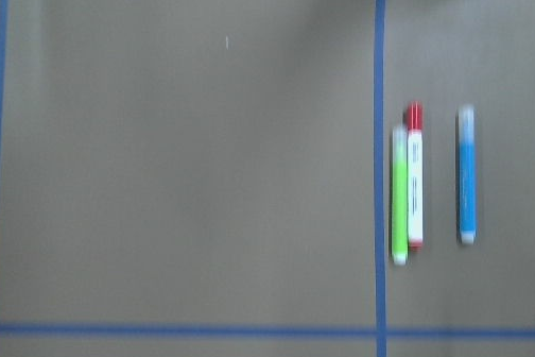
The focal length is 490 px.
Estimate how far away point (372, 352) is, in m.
0.50
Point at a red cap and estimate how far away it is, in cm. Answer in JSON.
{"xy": [413, 114], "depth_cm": 49.9}
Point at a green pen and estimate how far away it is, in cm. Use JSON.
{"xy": [399, 135], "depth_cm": 49.7}
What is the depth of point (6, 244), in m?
0.50
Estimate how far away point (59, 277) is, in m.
0.50
